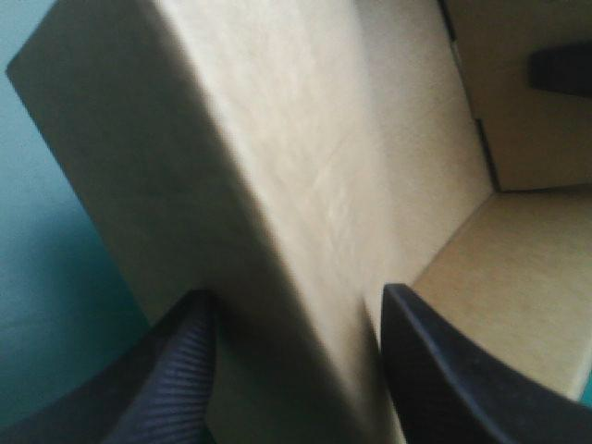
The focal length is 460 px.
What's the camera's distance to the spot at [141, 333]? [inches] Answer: 11.1 inches.
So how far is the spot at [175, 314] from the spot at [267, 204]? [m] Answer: 0.032 meters.
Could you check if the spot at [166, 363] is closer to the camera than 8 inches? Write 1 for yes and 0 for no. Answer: 1
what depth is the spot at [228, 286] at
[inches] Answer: 4.4 inches.
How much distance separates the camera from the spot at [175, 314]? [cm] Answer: 10.1 centimeters.
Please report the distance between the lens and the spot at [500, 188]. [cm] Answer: 32.2 centimeters.
